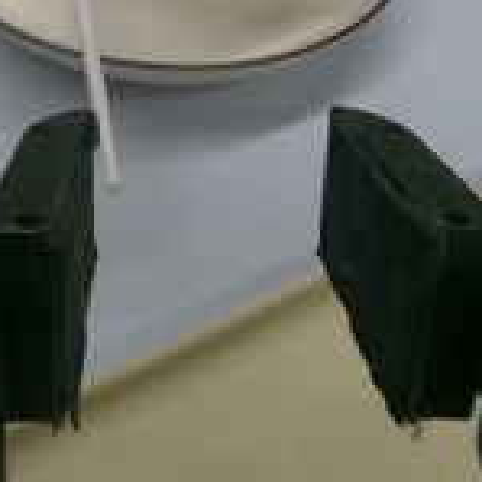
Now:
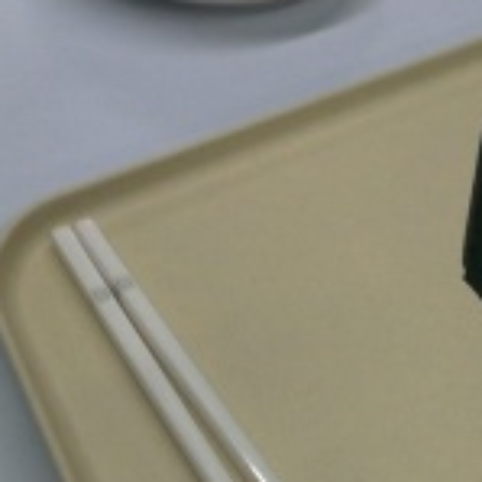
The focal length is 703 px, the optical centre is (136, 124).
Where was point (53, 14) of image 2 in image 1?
out of view
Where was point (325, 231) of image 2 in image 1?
out of view
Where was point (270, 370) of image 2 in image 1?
out of view
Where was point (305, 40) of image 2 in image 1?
[285, 135]
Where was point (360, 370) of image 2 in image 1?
out of view
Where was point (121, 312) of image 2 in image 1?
out of view
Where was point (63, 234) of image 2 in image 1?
out of view
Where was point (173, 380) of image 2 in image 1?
out of view
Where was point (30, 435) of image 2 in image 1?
out of view
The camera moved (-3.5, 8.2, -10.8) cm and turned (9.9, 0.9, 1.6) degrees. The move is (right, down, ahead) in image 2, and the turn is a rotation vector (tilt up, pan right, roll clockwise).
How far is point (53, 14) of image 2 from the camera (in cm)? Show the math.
In image 1: out of view, so can't triangulate
Depth ≈ 34.7 cm
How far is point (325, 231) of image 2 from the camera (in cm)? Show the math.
In image 1: out of view, so can't triangulate
Depth ≈ 24.1 cm
